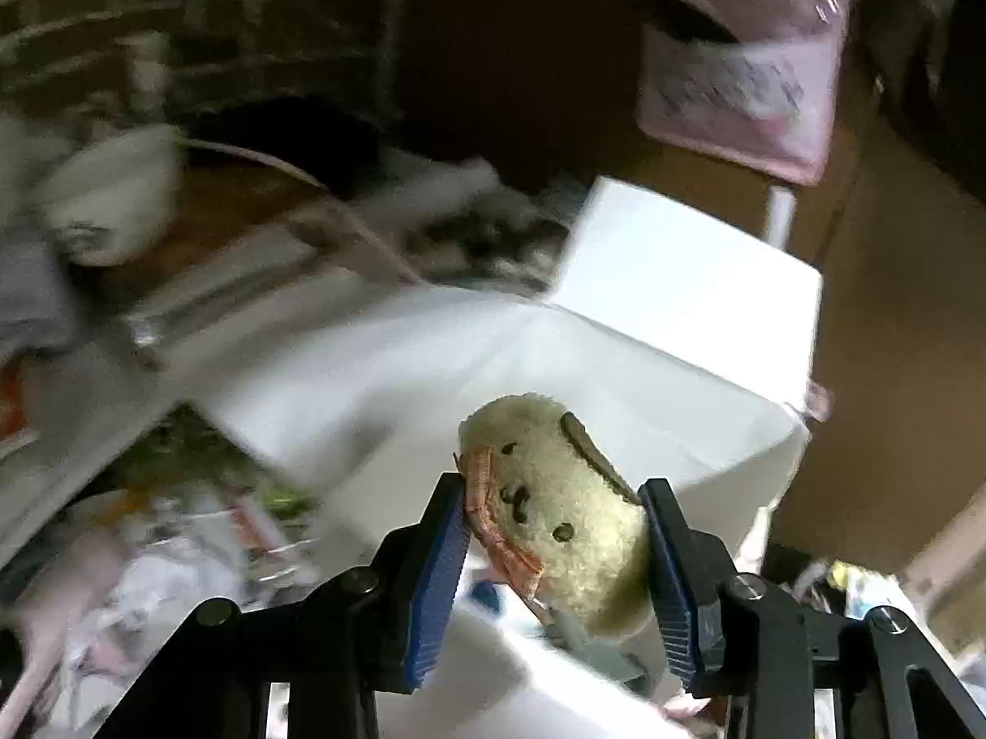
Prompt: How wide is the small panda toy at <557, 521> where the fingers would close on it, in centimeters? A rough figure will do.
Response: About 3 cm

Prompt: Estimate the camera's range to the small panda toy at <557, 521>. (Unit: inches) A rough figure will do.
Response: About 4 in

